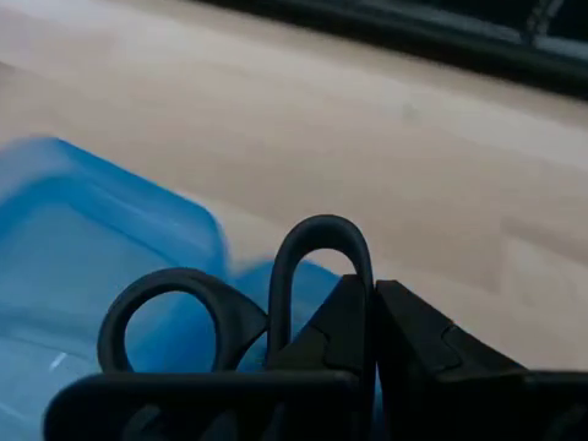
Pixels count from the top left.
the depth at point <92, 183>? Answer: 21.2 cm.
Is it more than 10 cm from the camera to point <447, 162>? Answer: yep
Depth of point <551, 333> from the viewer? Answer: Depth: 16.6 cm.
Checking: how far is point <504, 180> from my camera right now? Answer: The depth is 21.4 cm.
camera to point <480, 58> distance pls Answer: That's 25.4 cm.
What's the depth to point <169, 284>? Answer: Roughly 15.7 cm.
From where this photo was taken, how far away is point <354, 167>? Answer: 22.1 cm from the camera.
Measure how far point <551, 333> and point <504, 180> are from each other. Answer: Just about 8.7 cm.
